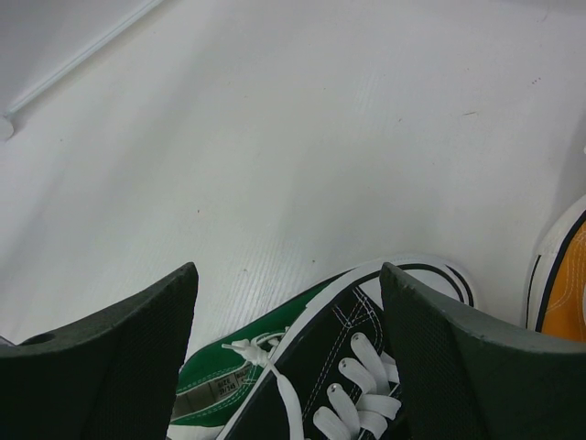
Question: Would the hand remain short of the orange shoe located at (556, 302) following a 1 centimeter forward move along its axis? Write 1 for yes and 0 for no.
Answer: 1

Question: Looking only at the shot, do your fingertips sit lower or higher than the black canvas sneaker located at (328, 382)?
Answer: In the shot, the fingertips appear higher than the black canvas sneaker located at (328, 382).

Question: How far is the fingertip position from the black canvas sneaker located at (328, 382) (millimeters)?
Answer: Close to 95 millimeters.

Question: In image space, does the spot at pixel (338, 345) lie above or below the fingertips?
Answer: The spot at pixel (338, 345) appears below the fingertips in the 2D image.

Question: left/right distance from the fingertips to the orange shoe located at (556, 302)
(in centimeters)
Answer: My estimate is 18.9 centimeters right.

